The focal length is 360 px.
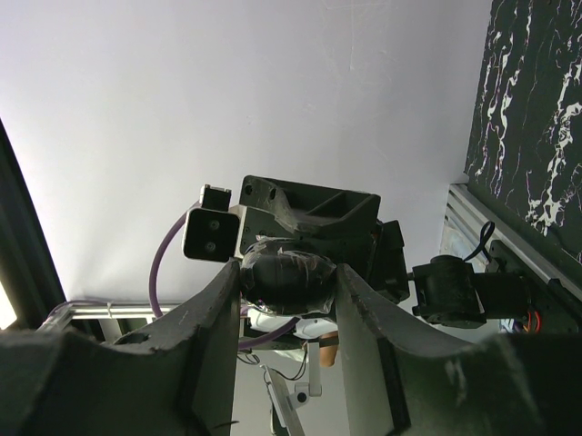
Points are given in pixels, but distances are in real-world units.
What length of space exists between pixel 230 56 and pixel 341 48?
0.20 m

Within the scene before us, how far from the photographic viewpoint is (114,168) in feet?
2.41

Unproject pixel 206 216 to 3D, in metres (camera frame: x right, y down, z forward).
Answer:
(-0.071, -0.004, 0.288)

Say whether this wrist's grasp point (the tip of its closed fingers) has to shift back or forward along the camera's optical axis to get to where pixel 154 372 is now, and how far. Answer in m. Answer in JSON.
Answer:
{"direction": "back", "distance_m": 0.092}

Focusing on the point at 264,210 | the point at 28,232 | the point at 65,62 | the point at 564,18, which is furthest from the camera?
the point at 28,232

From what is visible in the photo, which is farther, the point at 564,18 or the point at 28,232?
the point at 28,232

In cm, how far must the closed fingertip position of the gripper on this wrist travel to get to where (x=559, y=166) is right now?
41.5

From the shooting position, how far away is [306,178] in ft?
2.42

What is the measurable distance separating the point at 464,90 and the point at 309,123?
0.947 feet

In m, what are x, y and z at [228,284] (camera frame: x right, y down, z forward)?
(-0.022, 0.021, 0.117)

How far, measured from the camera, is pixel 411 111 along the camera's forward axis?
0.67 meters

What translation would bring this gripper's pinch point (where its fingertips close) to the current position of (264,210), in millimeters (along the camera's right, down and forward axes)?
(-19, -27, 92)

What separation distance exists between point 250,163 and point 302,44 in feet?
0.79

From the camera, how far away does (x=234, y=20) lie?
1.996 feet

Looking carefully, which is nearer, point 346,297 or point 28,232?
point 346,297

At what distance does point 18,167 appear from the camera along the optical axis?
0.74m

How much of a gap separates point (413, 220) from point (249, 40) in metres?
0.49

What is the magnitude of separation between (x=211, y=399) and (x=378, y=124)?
662mm

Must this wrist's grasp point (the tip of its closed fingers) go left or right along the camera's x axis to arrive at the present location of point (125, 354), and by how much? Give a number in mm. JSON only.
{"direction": "left", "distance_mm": 21}

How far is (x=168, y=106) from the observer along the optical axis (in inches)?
26.64

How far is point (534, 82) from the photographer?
0.45 m

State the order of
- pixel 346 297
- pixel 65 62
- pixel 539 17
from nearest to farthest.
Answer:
pixel 346 297 < pixel 539 17 < pixel 65 62

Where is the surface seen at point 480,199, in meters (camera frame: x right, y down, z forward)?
(0.334, -0.040, 0.636)

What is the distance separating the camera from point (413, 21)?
603 mm

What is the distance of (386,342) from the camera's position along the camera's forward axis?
0.07 metres

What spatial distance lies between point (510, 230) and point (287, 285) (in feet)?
1.68

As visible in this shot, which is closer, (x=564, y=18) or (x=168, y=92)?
(x=564, y=18)
